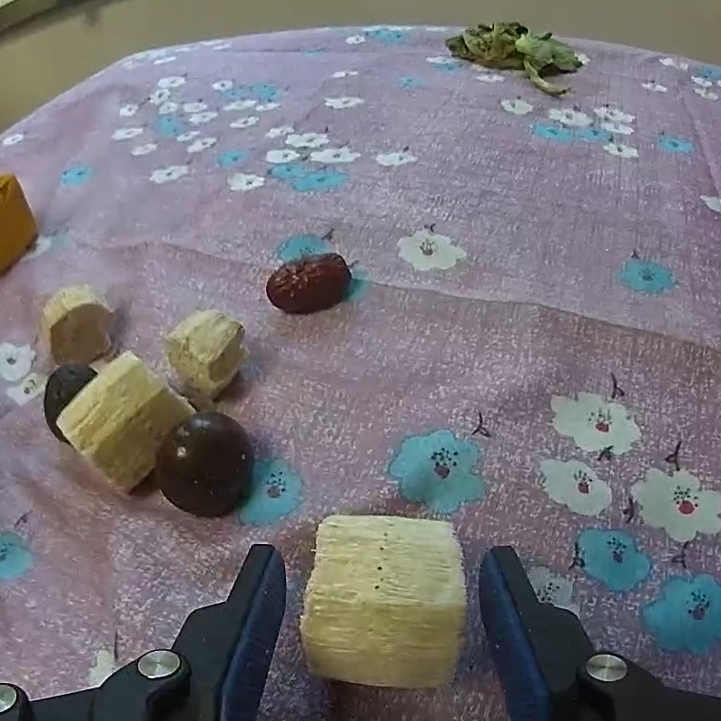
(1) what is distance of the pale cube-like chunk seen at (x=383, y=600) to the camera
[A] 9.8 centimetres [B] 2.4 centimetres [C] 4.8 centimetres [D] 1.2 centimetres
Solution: A
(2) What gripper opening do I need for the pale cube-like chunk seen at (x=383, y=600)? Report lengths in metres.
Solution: 0.031 metres
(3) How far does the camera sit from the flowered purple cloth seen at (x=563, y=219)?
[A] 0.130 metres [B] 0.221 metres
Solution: B
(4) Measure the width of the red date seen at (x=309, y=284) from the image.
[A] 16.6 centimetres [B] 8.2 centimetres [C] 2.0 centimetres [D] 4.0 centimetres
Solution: C
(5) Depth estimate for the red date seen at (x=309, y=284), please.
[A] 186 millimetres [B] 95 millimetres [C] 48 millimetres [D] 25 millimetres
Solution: A
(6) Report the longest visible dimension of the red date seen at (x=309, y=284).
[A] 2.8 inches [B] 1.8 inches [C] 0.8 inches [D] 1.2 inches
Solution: D
